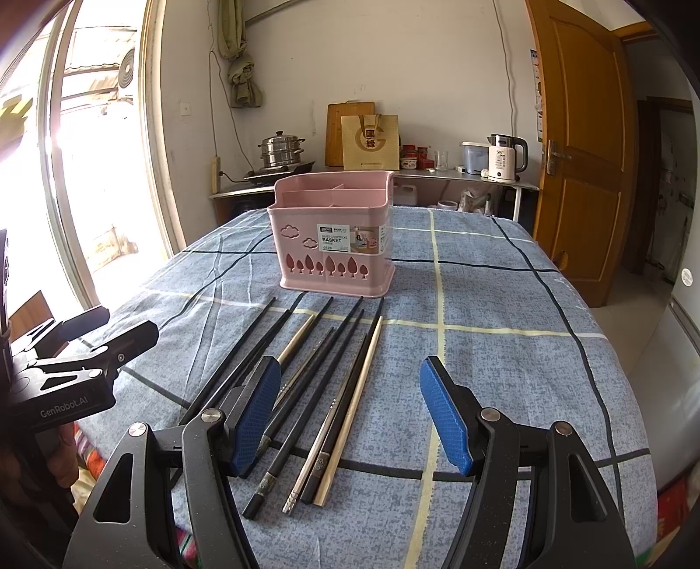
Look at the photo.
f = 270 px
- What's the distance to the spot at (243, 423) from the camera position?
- approximately 7.1 cm
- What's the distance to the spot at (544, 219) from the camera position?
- approximately 108.1 cm
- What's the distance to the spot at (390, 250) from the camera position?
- approximately 34.8 cm
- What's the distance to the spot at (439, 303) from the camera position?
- approximately 29.9 cm
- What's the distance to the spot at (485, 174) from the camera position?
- approximately 114.7 cm
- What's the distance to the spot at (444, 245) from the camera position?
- approximately 43.5 cm
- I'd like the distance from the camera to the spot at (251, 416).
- approximately 7.8 cm
